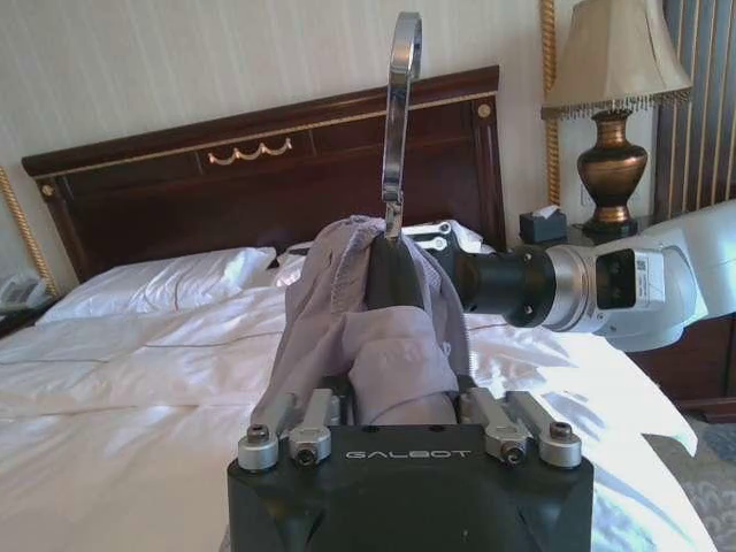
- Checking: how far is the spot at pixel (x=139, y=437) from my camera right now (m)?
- about 0.87 m
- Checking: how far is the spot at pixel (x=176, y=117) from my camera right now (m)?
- about 1.83 m
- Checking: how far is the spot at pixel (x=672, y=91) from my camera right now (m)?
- about 1.27 m
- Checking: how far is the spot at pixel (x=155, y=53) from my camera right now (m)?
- about 1.76 m
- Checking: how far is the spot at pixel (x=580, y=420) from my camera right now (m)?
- about 0.72 m
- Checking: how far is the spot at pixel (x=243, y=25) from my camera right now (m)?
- about 1.69 m
